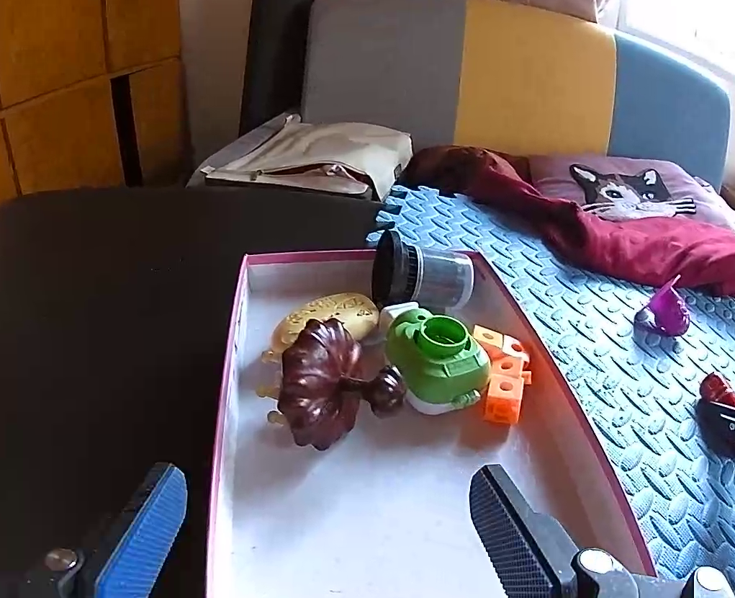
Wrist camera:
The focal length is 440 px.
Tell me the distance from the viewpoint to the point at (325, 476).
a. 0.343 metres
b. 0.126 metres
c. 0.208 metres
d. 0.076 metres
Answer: c
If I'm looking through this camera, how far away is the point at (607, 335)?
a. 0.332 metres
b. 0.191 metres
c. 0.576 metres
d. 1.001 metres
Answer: a
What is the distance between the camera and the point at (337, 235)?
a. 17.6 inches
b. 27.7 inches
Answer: a
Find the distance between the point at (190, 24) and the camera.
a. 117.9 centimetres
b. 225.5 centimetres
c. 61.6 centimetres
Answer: a
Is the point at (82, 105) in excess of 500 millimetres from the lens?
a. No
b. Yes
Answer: b
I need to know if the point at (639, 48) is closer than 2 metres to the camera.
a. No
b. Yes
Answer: b
